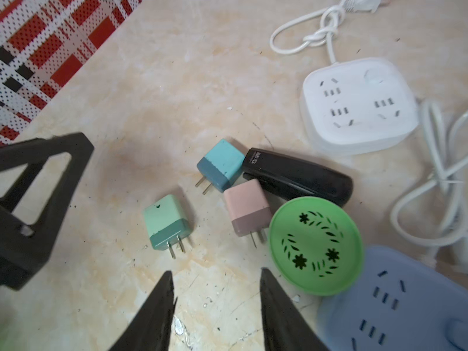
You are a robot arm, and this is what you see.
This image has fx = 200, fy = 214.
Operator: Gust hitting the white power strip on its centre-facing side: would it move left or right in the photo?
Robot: right
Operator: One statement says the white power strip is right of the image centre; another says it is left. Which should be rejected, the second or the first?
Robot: the second
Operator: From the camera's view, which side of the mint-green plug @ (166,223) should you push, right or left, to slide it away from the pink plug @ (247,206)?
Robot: right
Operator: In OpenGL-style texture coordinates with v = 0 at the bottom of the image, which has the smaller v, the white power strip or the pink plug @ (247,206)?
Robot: the pink plug
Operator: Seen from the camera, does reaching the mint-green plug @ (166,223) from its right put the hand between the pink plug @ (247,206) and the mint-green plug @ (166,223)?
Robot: yes
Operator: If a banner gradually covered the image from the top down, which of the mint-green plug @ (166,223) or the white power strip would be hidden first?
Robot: the white power strip
